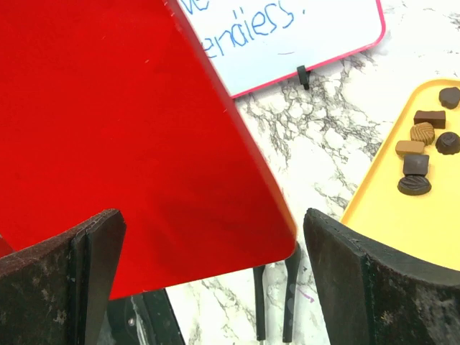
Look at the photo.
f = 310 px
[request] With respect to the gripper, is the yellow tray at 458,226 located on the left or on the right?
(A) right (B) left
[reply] (A) right
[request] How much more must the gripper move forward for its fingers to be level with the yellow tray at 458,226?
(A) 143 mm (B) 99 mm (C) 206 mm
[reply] (B) 99 mm
